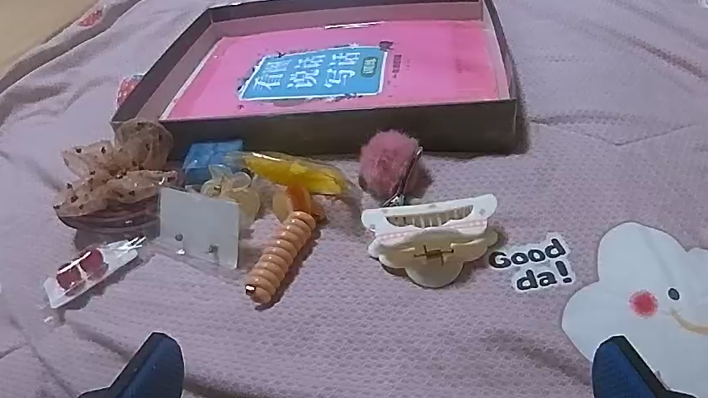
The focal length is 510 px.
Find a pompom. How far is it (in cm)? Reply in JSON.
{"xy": [389, 158], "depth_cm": 30.7}
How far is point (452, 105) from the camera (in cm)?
32.0
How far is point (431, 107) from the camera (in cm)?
32.3
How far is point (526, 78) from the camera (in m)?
0.398
